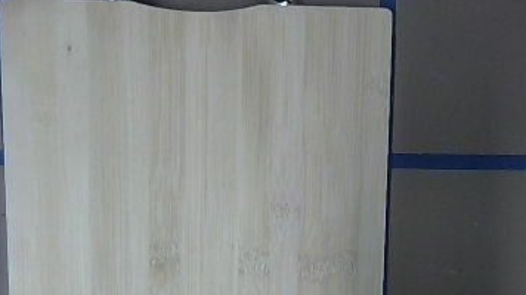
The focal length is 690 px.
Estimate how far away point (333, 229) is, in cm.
44.0
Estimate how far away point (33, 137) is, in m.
0.43
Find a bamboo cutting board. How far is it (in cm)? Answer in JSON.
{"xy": [197, 154], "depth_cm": 43.2}
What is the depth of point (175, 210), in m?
0.44
